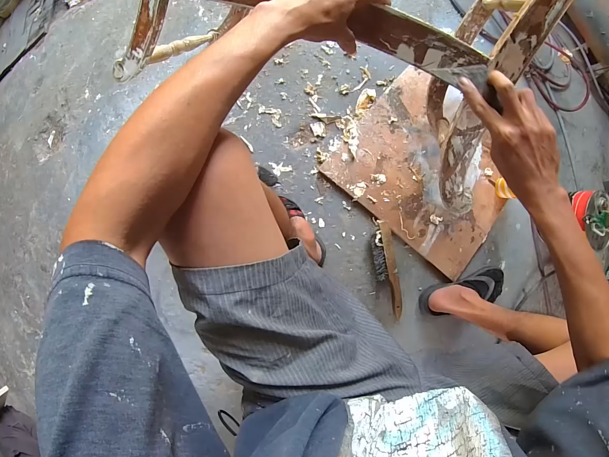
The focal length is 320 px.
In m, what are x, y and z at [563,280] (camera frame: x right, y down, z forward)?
(0.280, 0.054, 0.255)

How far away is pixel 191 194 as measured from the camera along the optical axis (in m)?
0.227

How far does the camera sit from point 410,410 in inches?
11.20

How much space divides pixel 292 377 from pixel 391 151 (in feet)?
1.865

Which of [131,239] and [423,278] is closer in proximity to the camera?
[131,239]

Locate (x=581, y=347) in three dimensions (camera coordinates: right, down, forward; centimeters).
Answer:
(30.2, 13.0, 22.7)

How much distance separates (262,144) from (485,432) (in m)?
0.681

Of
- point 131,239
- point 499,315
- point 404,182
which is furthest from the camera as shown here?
point 404,182

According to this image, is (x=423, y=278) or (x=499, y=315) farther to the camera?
(x=423, y=278)

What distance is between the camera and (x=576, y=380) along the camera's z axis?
0.211 m

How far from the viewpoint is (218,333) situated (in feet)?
0.934

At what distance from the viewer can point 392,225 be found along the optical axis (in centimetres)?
70.8

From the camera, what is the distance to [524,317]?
0.481m

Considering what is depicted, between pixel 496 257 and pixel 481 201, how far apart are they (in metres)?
0.171

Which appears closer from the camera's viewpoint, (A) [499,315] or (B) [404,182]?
(A) [499,315]

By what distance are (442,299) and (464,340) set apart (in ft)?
0.643

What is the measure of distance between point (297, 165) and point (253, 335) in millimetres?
495

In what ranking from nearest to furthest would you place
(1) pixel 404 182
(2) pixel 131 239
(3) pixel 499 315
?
(2) pixel 131 239 → (3) pixel 499 315 → (1) pixel 404 182

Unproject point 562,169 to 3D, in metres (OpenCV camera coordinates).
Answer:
(0.831, -0.207, 0.763)

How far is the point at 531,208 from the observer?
0.920ft

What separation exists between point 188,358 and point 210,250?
2.046ft

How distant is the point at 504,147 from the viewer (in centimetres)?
28.0

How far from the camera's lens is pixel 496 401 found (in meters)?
0.358
